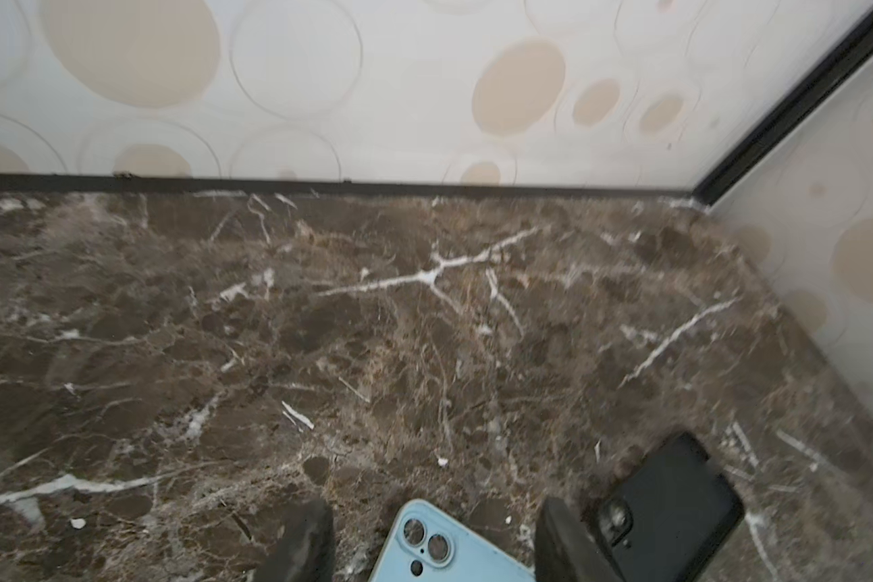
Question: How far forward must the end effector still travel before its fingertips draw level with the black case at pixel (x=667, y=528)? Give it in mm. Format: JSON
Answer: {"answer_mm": 160}

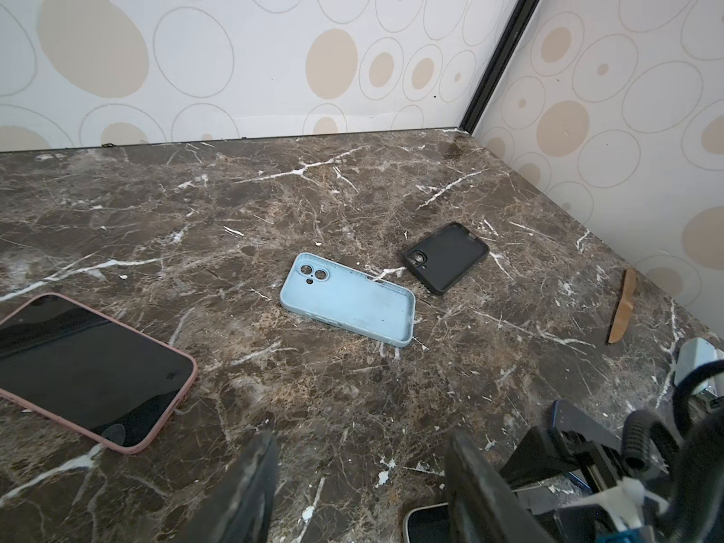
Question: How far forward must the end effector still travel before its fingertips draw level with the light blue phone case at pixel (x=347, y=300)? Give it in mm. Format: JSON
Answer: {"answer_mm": 240}

